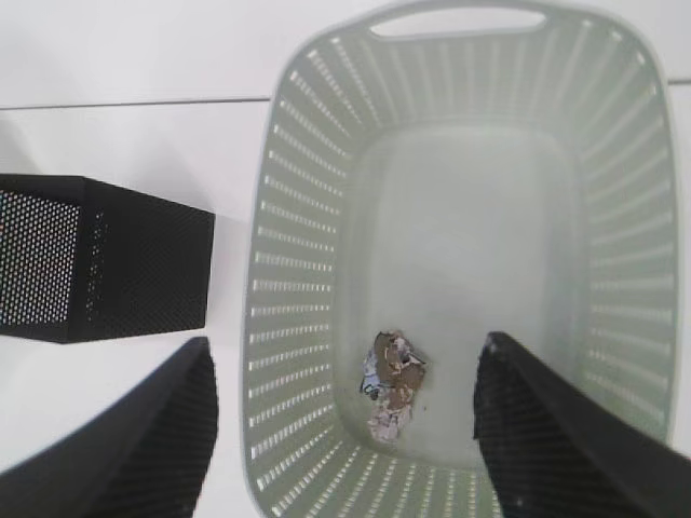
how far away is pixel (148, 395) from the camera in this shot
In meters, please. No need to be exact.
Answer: 0.09
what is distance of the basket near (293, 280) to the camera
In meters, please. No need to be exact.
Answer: 0.25
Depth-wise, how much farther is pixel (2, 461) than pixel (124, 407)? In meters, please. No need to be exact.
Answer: 0.25
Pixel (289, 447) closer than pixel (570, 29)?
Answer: no
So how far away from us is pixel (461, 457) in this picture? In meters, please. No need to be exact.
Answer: 0.27
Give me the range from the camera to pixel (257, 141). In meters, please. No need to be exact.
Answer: 0.32
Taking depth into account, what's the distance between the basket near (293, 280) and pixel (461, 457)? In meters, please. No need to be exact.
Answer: 0.13
